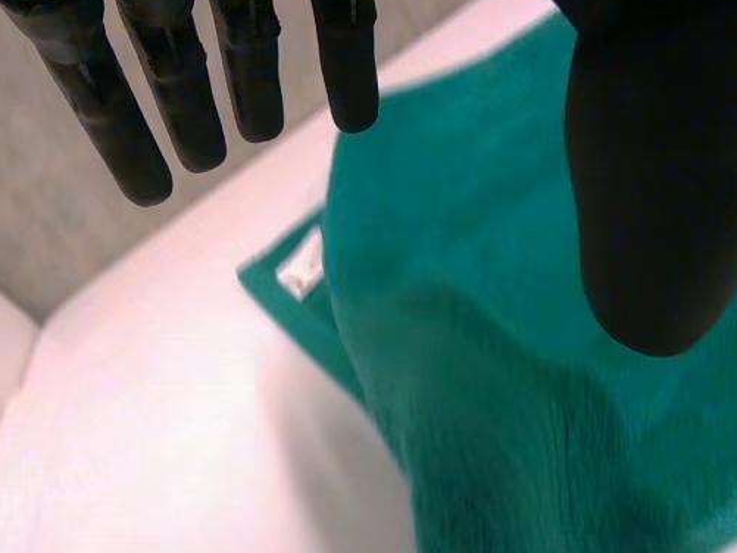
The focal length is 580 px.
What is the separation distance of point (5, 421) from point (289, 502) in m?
0.363

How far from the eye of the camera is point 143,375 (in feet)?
1.305

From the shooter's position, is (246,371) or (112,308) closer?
(246,371)

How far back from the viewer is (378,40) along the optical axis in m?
0.670

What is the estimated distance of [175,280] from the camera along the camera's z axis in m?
0.505

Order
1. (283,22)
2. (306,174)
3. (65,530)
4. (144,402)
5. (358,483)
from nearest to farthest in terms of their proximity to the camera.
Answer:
(358,483), (65,530), (144,402), (306,174), (283,22)

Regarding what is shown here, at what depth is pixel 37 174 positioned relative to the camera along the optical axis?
0.604 metres

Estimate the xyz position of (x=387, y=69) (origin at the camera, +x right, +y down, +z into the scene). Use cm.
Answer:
(2.1, -23.4, 66.0)

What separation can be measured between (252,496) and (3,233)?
51.9 centimetres

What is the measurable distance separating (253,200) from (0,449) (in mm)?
297

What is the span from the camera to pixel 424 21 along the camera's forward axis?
0.679 meters

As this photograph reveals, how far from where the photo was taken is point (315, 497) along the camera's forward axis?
236 mm

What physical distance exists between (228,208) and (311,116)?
16.6cm

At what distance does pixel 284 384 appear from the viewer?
0.304 metres

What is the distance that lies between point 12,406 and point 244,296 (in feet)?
0.859

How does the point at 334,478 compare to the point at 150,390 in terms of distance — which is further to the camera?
the point at 150,390

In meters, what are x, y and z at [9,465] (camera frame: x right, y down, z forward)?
(-0.261, 0.138, 0.405)

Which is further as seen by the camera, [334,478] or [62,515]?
[62,515]

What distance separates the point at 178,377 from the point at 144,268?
0.250 metres

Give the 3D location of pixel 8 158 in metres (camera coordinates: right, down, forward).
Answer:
(-0.376, -0.124, 0.589)

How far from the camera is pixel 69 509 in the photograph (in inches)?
12.70

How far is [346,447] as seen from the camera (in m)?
0.248

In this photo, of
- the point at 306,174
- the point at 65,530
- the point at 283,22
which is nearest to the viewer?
the point at 65,530
